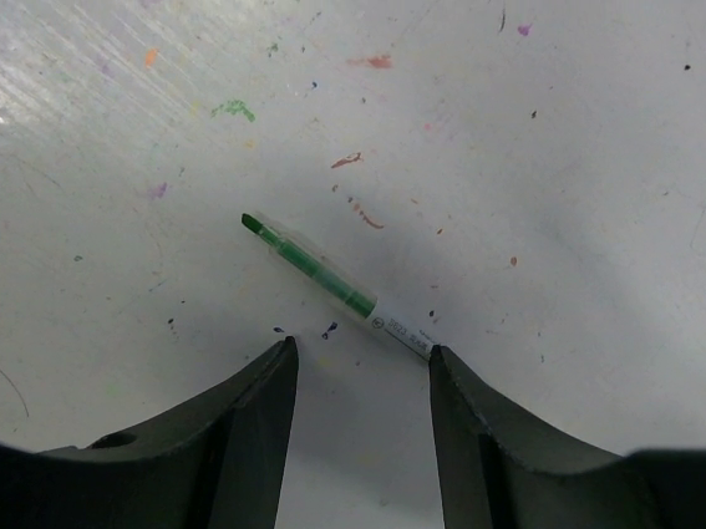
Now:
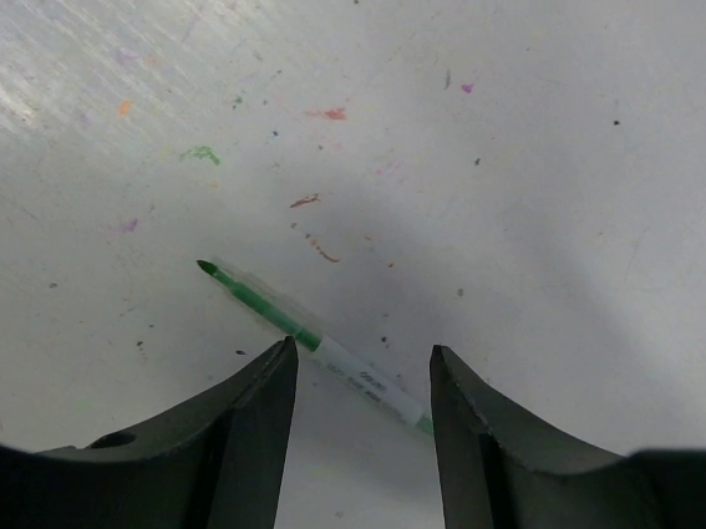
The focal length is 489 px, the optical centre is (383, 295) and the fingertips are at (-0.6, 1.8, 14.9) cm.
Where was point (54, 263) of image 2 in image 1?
[78, 233]
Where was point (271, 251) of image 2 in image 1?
[311, 216]
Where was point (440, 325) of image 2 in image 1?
[490, 298]
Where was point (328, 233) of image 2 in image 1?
[372, 196]
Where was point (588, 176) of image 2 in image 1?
[654, 128]
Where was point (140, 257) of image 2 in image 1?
[169, 225]
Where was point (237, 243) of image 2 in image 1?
[273, 208]
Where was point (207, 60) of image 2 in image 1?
[239, 1]
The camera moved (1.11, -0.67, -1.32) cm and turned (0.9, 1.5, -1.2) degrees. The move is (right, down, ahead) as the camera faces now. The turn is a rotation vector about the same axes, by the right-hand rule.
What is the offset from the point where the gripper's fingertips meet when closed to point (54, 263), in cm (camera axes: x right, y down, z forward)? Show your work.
Match in image 1: (78, 233)
Lens distortion: small
With the camera's turn undone = (78, 233) rotated by (-0.9, -1.5, 1.2) degrees = (62, 233)
Disparity in y = 233 − 263 = -30 px
Pixels from centre = 233 − 295 = -62 px
Depth = (focal length × move down − pixels from centre × move ahead) / disparity = (489 × (-0.67) − (-62) × (-1.32)) / (-30) = (-327.63 − 81.84) / (-30) = -409.47 / (-30) = 13.6 cm
Right of the camera = (x − centre x) × depth / focal length = (54 − 383) × 13.6 / 489 = -9.2 cm
Down from the camera = (y − centre y) × depth / focal length = (263 − 295) × 13.6 / 489 = -0.9 cm
Offset = (right, down, depth) − fingertips = (-9.2, -0.9, 13.6) − (-0.6, 1.8, 14.9) = (-8.6, -2.7, -1.3) cm
Between the fingers? no
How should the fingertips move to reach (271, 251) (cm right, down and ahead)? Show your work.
Match in image 1: (311, 216)
Lens distortion: small
With the camera's turn undone = (311, 216) rotated by (-0.9, -1.5, 1.2) degrees = (300, 222)
Disparity in x = 300 − 271 = 29 px
Pixels from centre = 300 − 383 = -83 px
Depth = (focal length × move right − pixels from centre × move ahead) / disparity = (489 × 1.11 − (-83) × (-1.32)) / 29 = (542.79 − 109.56) / 29 = 433.23 / 29 = 14.9 cm
Right of the camera = (x − centre x) × depth / focal length = (271 − 383) × 14.9 / 489 = -3.4 cm
Down from the camera = (y − centre y) × depth / focal length = (251 − 295) × 14.9 / 489 = -1.3 cm
Offset = (right, down, depth) − fingertips = (-3.4, -1.3, 14.9) − (-0.6, 1.8, 14.9) = (-2.8, -3.1, 0.0) cm
Between the fingers? no
